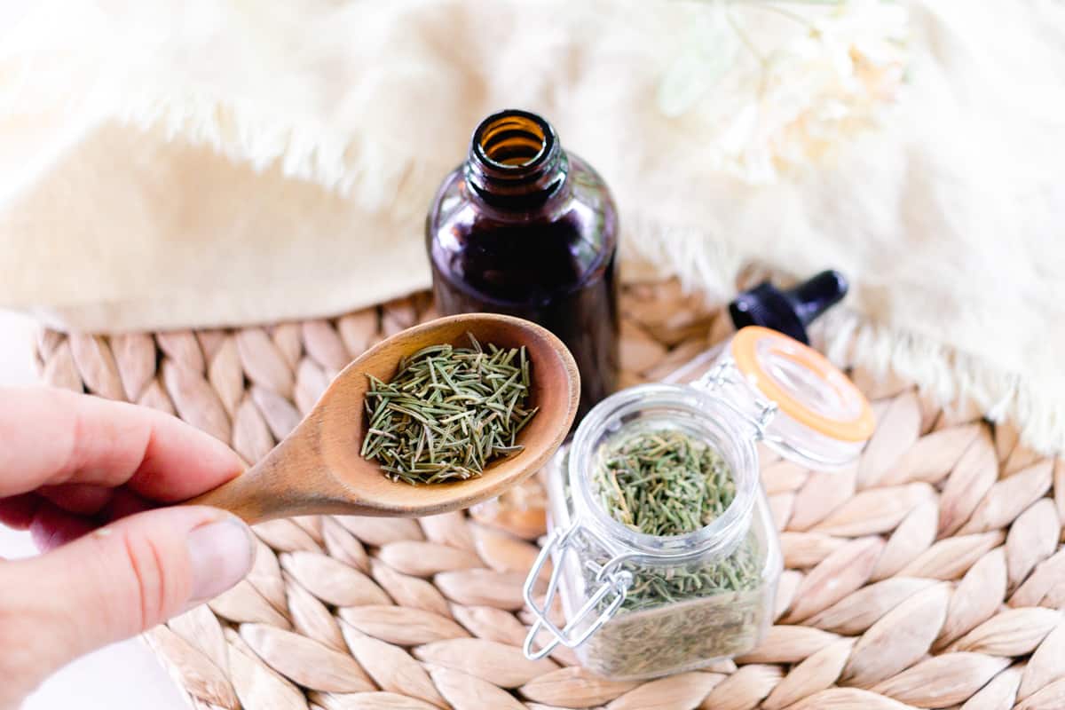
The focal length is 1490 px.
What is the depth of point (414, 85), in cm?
47.7
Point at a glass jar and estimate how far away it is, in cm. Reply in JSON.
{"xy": [713, 560], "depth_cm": 38.0}
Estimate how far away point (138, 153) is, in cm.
46.8
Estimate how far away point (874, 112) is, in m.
0.467
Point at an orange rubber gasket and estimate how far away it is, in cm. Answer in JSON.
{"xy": [813, 365], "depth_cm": 42.1}
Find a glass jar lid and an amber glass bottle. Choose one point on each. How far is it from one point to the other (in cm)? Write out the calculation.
Glass jar lid: at (792, 398), depth ≈ 40.3 cm
Amber glass bottle: at (531, 243), depth ≈ 39.2 cm
Offset across the image ≈ 8.2 cm
Depth offset = 40.3 - 39.2 = 1.1 cm
Distance = √(offset across the image² + depth offset²) = √(8.2² + 1.1²) = 8.3 cm
